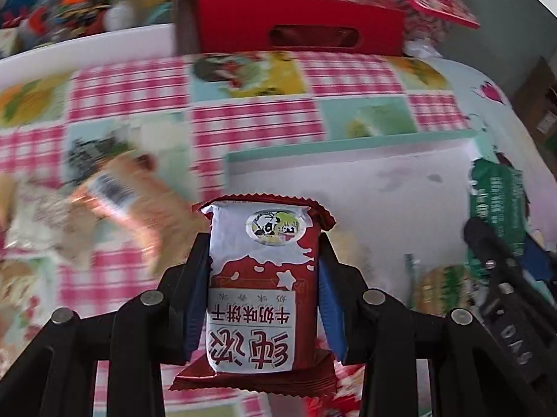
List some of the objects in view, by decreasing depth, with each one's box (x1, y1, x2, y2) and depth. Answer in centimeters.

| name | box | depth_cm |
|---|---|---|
| clear plastic packet | [4, 181, 98, 270] | 18.9 |
| orange snack packet | [70, 153, 209, 278] | 18.8 |
| green snack packet | [469, 159, 526, 278] | 14.0 |
| red snack packet | [172, 195, 336, 396] | 9.2 |

